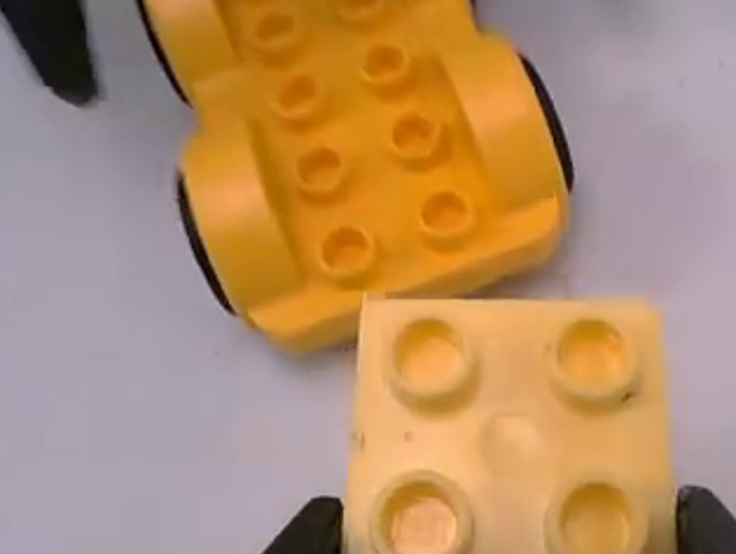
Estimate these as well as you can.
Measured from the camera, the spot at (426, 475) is 9cm away.
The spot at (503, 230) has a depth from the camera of 14cm.
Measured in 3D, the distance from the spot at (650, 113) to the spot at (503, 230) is 5cm.
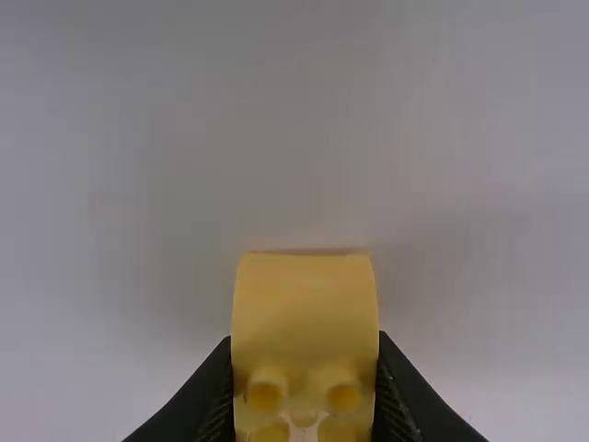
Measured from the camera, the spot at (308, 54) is 7cm away.
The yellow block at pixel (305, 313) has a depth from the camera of 7cm.
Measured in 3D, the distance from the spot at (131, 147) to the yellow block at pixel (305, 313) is 5cm.
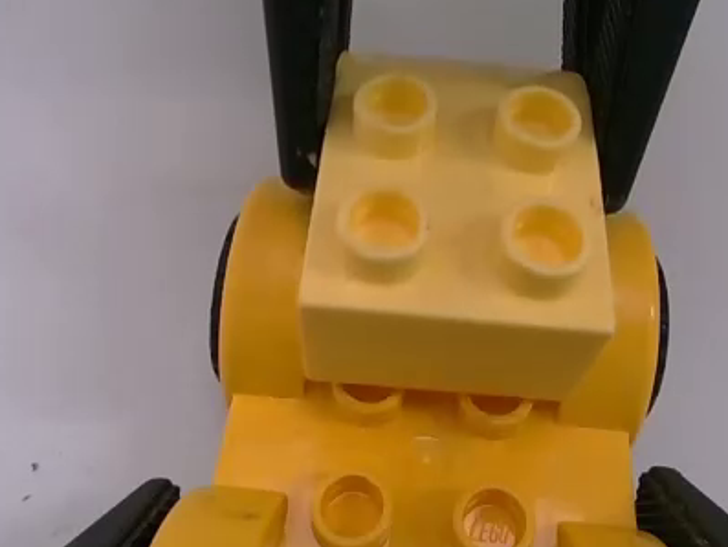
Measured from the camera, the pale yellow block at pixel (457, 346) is 7cm away.
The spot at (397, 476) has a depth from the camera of 9cm.
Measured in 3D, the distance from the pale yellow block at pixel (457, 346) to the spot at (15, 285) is 9cm.
